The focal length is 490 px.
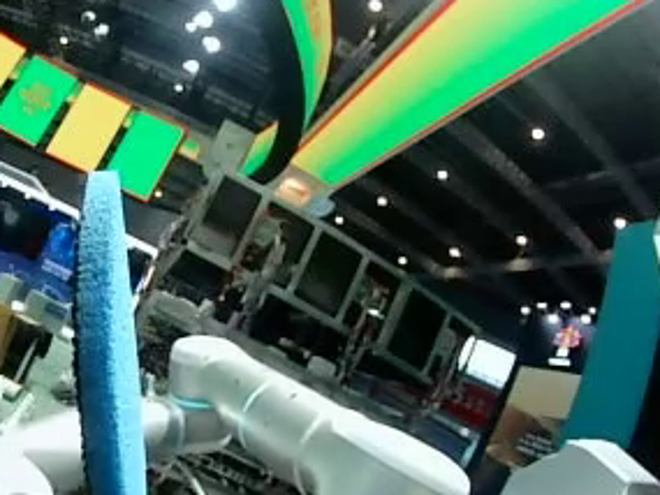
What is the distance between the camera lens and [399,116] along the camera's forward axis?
5.343 meters

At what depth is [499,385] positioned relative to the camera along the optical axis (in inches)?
278.35

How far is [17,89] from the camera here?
5692 mm

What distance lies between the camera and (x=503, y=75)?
4.223 meters

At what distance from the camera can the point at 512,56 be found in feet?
13.068

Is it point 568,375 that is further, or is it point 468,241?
point 468,241

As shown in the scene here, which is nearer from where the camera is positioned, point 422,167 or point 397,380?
point 397,380

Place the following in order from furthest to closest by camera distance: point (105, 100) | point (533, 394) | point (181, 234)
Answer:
point (533, 394) > point (105, 100) > point (181, 234)

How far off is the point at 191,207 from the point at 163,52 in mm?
5140

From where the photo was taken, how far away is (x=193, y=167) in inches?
285.17

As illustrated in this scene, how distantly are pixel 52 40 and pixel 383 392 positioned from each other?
6.842m

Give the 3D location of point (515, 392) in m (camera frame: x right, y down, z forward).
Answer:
(3.073, 2.046, 7.192)

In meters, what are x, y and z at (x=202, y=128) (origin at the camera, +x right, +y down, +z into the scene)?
(-1.884, -1.900, 7.394)

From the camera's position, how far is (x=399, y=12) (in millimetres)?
4981

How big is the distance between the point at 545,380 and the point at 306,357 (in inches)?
230.19

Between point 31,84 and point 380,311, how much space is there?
6.006m

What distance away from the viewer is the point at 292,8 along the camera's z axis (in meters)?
4.635

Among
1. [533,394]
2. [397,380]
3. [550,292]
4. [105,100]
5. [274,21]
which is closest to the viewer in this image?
[397,380]

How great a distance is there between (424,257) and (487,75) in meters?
4.094

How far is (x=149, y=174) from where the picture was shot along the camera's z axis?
657.5cm

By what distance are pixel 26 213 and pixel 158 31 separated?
3.181 metres

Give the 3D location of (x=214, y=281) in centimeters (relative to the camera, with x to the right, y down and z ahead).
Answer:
(-62.6, 18.1, 260.0)
